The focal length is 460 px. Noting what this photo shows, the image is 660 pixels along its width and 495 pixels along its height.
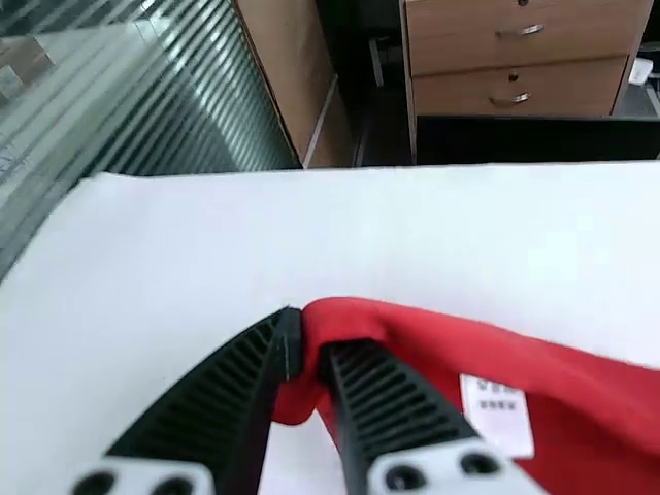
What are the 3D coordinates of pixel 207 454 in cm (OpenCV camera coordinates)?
(-2.1, 3.5, 8.0)

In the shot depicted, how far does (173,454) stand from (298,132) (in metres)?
1.558

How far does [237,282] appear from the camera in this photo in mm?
460

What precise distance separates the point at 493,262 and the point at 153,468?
14.58 inches

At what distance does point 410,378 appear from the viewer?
101 mm

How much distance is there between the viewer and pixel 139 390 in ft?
1.318

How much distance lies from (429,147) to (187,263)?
0.815 meters

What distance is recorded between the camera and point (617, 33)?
45.52 inches

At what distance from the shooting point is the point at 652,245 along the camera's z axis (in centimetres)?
37.9

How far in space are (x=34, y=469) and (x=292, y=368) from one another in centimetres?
36.7

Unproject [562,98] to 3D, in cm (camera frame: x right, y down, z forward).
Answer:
(66.3, -43.1, 133.6)

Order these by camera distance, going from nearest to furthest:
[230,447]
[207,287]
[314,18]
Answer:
[230,447], [207,287], [314,18]

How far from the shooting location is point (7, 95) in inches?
25.39

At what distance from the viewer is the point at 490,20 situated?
1.232m

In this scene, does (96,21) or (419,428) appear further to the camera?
(96,21)

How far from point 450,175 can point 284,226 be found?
7.15 inches

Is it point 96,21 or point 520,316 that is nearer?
point 520,316

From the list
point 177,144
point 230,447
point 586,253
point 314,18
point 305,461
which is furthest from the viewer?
point 314,18

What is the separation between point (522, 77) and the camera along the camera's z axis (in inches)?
52.19

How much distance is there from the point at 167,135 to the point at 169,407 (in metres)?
0.944

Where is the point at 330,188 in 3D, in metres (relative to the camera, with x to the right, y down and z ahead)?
(0.000, -0.068, 0.516)

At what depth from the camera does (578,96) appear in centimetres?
131.6

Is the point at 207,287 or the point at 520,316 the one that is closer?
the point at 520,316
